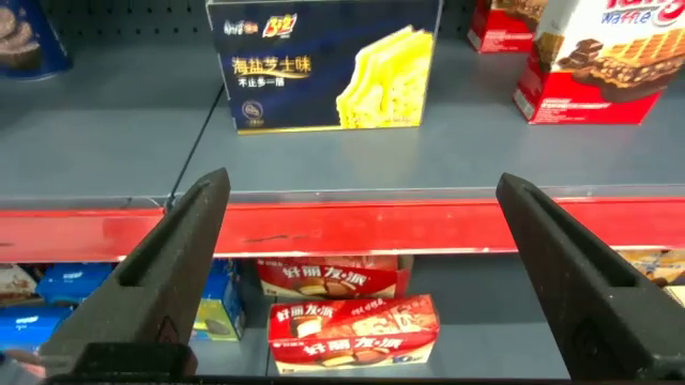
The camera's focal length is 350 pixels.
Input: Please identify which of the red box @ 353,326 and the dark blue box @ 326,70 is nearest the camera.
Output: The dark blue box
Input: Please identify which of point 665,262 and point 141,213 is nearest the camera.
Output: Point 141,213
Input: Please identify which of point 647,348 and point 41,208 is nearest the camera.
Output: Point 647,348
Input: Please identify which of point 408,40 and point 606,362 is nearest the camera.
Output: Point 606,362
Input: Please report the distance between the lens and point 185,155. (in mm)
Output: 283 millimeters
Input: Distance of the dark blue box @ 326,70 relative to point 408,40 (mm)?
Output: 66 millimeters
